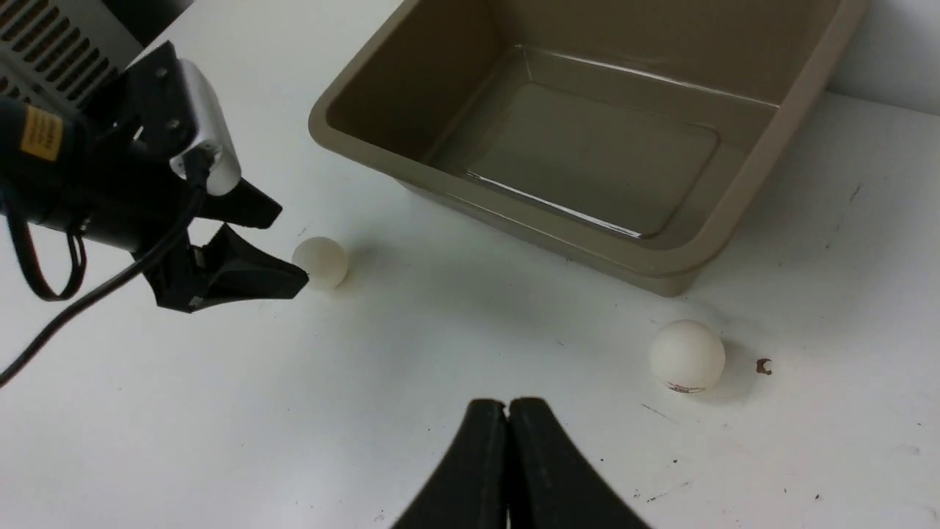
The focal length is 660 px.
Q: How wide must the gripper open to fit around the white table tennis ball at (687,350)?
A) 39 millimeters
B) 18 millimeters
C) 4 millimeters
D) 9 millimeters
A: A
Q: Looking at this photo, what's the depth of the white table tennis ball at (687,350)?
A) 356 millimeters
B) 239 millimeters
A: A
